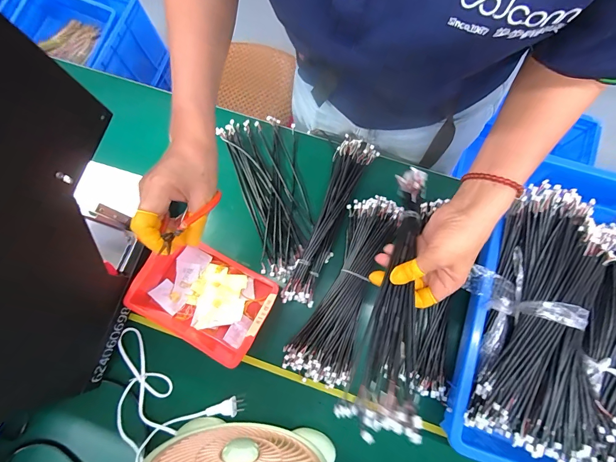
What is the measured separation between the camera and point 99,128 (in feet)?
1.148

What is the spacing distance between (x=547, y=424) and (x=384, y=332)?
0.236 m

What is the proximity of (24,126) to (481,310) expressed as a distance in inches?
21.27

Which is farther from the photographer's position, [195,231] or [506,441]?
[506,441]

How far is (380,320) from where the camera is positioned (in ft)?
1.019

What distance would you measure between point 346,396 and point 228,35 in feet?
1.664

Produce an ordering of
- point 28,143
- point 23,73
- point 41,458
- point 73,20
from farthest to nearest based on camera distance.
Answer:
point 73,20
point 41,458
point 28,143
point 23,73

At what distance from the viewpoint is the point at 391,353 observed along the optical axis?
11.50 inches

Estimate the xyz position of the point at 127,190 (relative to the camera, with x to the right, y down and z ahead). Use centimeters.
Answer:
(-25.8, -5.7, 46.0)

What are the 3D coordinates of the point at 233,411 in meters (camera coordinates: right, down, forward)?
(-0.110, 0.269, 0.462)

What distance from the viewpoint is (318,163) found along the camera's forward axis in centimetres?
55.1

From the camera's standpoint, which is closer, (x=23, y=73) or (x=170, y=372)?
(x=23, y=73)

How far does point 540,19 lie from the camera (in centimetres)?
19.4

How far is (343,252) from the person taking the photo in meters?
0.513

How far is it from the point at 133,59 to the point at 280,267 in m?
1.044

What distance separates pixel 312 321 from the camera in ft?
1.588

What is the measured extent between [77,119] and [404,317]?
0.388m

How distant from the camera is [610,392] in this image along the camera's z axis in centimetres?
35.9

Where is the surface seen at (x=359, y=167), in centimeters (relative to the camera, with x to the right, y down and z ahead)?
(8.9, -10.7, 52.8)

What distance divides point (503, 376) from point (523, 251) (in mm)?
166

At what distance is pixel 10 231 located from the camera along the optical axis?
323 millimetres

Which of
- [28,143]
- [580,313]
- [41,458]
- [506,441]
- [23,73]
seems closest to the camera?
[23,73]

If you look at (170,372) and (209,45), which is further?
(170,372)
